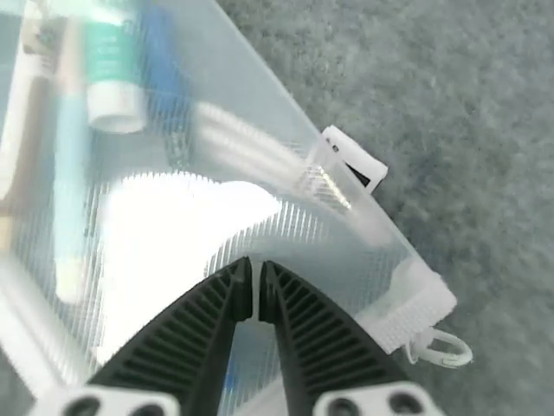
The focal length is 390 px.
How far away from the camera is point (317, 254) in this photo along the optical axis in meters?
0.144

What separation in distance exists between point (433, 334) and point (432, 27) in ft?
0.440

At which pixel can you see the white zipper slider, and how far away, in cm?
(441,356), 15.3 cm

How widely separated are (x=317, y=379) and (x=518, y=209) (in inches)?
5.06

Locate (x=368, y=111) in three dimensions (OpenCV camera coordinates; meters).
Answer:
(0.036, -0.042, 0.168)

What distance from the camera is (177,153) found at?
0.482 feet

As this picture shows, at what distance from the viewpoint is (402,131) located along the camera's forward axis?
16.8 centimetres

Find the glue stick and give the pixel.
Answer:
(108, 61)

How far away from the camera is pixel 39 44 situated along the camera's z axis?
0.149m

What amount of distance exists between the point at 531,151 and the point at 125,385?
179 millimetres

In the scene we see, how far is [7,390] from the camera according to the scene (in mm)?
130

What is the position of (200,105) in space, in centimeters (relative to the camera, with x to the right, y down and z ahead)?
(-3.2, -4.0, 14.9)

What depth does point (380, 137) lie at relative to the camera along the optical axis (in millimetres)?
167

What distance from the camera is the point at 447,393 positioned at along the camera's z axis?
0.497ft

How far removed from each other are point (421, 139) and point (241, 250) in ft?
0.297

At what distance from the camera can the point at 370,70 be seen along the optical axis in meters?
0.171

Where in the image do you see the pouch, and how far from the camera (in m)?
(260, 113), 0.152 m
